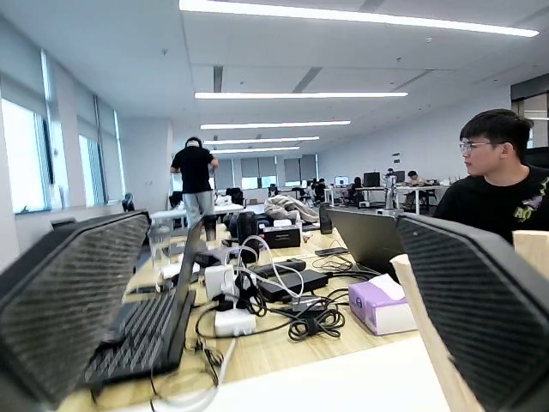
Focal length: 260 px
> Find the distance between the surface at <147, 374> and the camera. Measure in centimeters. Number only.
45.6
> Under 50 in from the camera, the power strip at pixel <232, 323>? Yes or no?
Yes.
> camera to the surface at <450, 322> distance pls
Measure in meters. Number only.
0.063
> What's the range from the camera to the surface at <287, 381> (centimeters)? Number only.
40.6
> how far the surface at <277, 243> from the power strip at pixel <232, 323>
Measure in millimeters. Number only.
792
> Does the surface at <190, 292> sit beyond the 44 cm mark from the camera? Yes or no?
Yes.
